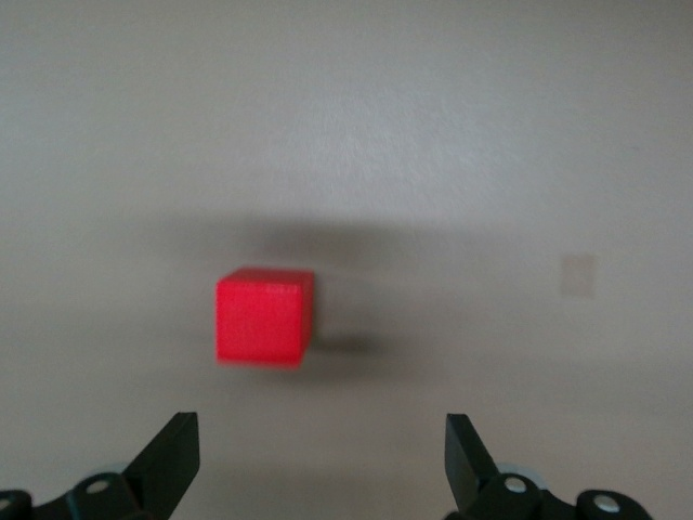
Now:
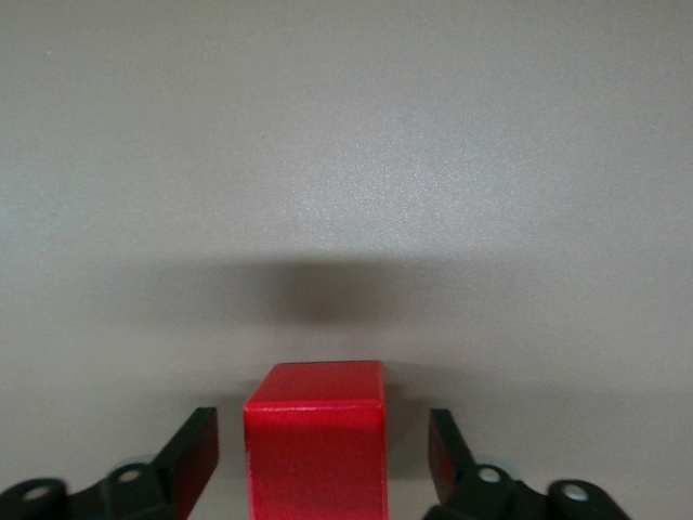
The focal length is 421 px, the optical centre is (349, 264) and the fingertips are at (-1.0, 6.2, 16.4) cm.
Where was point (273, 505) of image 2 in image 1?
[230, 345]
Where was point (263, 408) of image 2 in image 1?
[227, 285]
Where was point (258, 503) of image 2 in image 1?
[220, 345]
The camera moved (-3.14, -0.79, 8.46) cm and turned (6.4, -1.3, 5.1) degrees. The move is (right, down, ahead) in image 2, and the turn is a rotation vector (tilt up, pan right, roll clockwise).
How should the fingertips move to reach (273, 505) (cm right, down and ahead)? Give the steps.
Match in image 1: (230, 345)
Lens distortion: small
Corrected for the turn = (230, 345) rotated by (-6.4, 1.3, -5.1) degrees = (247, 405)
Shift in y = 405 − 505 = -100 px
Pixels from centre = 405 − 264 = 141 px
Depth = (focal length × move down − pixels from centre × move ahead) / shift = (421 × (-0.79) − 141 × 8.46) / (-100) = (-332.59 − 1192.86) / (-100) = -1525.45 / (-100) = 15.3 cm
Right of the camera = (x − centre x) × depth / focal length = (273 − 349) × 15.3 / 421 = -2.8 cm
Down from the camera = (y − centre y) × depth / focal length = (505 − 264) × 15.3 / 421 = 8.8 cm
Offset = (right, down, depth) − fingertips = (-2.8, 8.8, 15.3) − (-1.0, 6.2, 16.4) = (-1.8, 2.6, -1.1) cm
Between the fingers? no
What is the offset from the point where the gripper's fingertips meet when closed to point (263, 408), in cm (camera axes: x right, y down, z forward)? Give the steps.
Match in image 1: (227, 285)
Lens distortion: small
Corrected for the turn = (227, 285) rotated by (-6.4, 1.3, -5.1) degrees = (240, 343)
Shift in y = 343 − 408 = -65 px
Pixels from centre = 343 − 264 = 79 px
Depth = (focal length × move down − pixels from centre × move ahead) / shift = (421 × (-0.79) − 79 × 8.46) / (-65) = (-332.59 − 668.34) / (-65) = -1000.93 / (-65) = 15.4 cm
Right of the camera = (x − centre x) × depth / focal length = (263 − 349) × 15.4 / 421 = -3.1 cm
Down from the camera = (y − centre y) × depth / focal length = (408 − 264) × 15.4 / 421 = 5.3 cm
Offset = (right, down, depth) − fingertips = (-3.1, 5.3, 15.4) − (-1.0, 6.2, 16.4) = (-2.1, -0.9, -1.0) cm
Between the fingers? maybe
